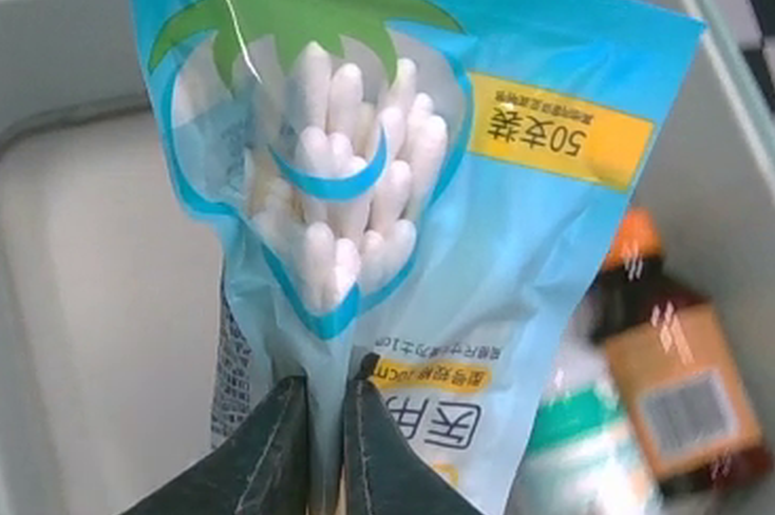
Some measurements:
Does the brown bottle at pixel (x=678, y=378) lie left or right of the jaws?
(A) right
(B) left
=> A
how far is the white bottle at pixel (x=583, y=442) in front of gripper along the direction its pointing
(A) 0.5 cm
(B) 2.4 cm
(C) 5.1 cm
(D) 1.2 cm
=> C
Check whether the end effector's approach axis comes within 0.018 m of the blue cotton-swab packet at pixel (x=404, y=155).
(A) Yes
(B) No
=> B
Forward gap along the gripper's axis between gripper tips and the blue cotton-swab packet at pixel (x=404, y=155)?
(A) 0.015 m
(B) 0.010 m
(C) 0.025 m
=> C
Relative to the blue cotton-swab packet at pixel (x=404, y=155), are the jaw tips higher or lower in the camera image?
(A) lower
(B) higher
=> A
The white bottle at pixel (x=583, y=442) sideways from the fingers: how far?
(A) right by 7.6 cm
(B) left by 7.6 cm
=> A
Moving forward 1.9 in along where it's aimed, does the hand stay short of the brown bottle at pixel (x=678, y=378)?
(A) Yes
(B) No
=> A
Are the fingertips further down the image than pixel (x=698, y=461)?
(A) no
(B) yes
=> A
